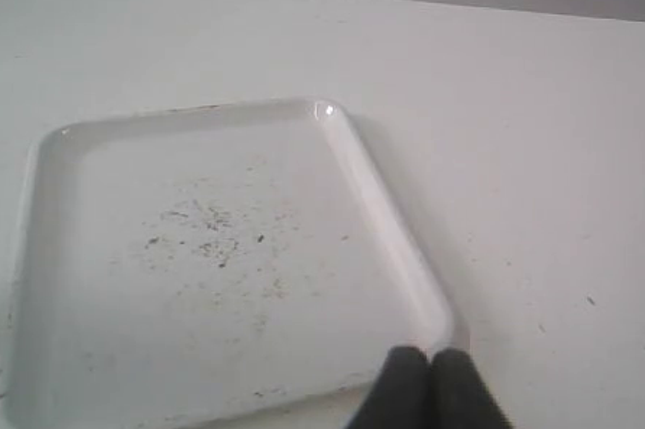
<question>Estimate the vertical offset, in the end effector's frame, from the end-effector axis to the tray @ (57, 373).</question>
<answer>down by 10.5 cm</answer>
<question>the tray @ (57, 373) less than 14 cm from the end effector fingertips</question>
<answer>nope</answer>
